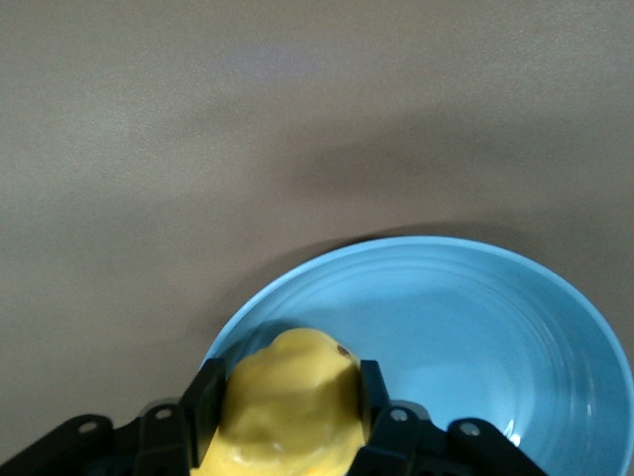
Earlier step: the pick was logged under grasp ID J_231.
[request] How far is the light-blue plate at (475, 317) from me, looking through this camera?
[reply] 179mm
[request] Is the spot at (515, 274) nearer than 400mm to the camera or not? Answer yes or no.
[reply] Yes
[request] How far does the spot at (298, 215) lie from the point of view of this shot?
[reply] 174mm
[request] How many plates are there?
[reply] There is one plate.
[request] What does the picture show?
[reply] A black gripper holds a shiny, rounded yellow object over the edge of a round blue plate on a grayish-brown surface.
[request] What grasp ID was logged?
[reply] J_231
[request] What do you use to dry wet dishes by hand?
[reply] A dish towel
[request] Give me the depth of the spot at (546, 344).
[reply] 179mm
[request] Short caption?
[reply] Gripper holding a yellow object by a blue plate
